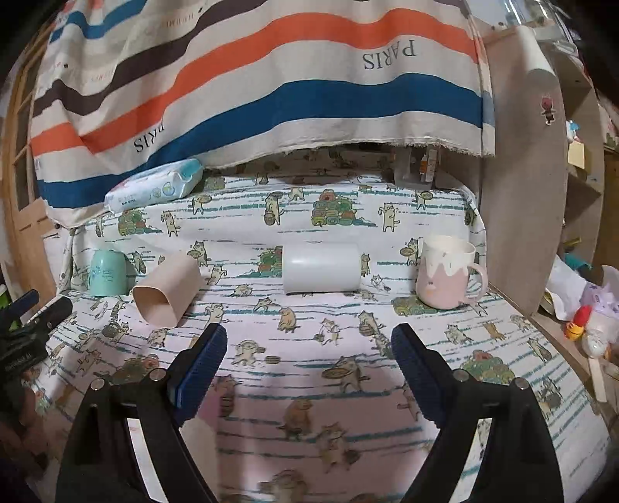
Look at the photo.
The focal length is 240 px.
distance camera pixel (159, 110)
363 millimetres
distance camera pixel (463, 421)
46 millimetres
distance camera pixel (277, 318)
309 millimetres
